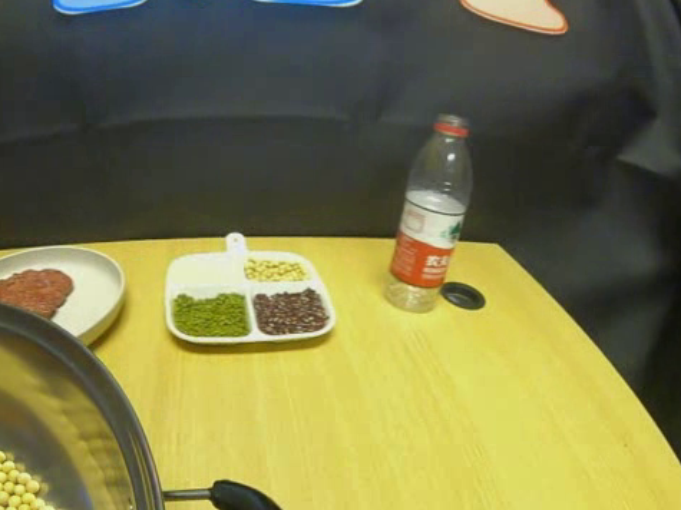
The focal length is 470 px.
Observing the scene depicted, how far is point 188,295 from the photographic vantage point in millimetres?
439

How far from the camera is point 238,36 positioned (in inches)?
18.88

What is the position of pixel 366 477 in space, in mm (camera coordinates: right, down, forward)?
(26, 172, 289)

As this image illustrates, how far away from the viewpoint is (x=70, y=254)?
0.455 m

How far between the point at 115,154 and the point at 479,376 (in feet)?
1.590

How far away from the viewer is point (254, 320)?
1.372ft

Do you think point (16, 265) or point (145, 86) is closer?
point (16, 265)

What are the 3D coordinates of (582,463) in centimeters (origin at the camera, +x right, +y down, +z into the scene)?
(22.7, 17.9, 32.7)

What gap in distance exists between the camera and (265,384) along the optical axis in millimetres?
361

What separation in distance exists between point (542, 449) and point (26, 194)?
0.644m

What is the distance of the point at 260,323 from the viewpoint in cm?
41.6

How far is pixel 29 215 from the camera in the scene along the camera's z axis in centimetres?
49.4

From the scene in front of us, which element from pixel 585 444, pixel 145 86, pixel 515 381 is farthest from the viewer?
pixel 145 86

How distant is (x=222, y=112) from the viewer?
1.699 ft

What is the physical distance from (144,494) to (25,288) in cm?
37.6

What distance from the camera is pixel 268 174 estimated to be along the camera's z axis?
0.568m

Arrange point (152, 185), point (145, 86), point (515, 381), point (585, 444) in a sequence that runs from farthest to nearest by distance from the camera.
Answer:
point (152, 185) > point (145, 86) > point (515, 381) > point (585, 444)

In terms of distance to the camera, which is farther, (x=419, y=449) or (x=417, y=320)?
(x=417, y=320)

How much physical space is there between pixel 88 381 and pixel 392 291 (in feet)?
1.267

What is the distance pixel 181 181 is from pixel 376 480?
1.440 ft

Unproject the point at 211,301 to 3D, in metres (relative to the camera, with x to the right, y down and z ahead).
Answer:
(-0.126, 0.051, 0.439)

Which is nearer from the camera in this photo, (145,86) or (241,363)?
(241,363)

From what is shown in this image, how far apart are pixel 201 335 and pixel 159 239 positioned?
9.19 inches
